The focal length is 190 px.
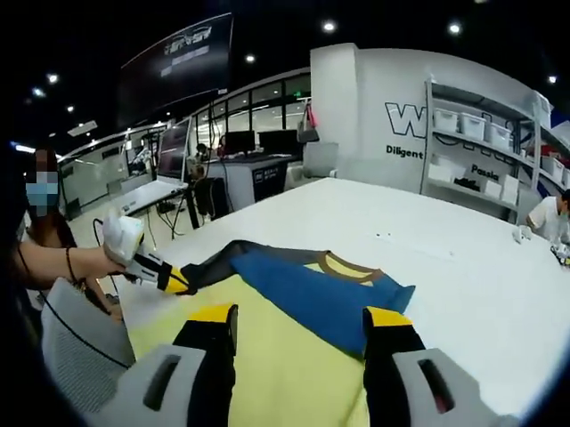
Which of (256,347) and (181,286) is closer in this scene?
(256,347)

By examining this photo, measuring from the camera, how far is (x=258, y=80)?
3.212m

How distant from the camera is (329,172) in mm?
2319

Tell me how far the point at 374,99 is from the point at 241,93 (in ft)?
11.021

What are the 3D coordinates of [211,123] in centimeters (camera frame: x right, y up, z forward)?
(-242.6, 286.5, 445.2)

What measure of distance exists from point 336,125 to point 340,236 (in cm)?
229.0

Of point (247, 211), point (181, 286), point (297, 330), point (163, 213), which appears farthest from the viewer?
point (163, 213)

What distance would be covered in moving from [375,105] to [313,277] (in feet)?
8.844

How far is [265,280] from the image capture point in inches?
13.12

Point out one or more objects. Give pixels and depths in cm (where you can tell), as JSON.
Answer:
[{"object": "person", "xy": [45, 241]}, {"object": "dark sleeve", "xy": [223, 258], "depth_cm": 38.7}, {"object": "grey mesh chair", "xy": [71, 357]}]

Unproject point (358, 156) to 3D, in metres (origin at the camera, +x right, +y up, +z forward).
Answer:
(0.866, 0.929, 2.399)

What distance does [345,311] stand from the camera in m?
0.264

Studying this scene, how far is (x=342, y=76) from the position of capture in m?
1.928

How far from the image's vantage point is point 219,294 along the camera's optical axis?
29.9cm

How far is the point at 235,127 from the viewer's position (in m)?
4.257

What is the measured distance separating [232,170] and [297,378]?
7.734 ft

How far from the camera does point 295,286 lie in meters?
0.320

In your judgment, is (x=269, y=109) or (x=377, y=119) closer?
(x=377, y=119)
